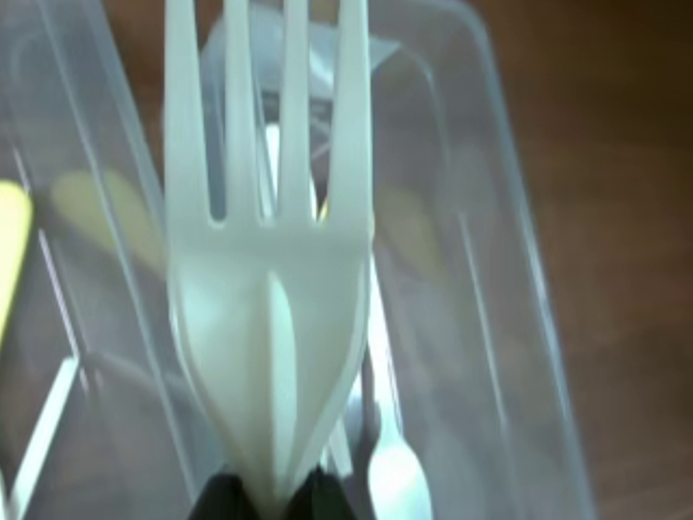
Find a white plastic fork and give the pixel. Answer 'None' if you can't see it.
(267, 278)

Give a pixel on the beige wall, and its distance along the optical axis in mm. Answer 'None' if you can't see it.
None

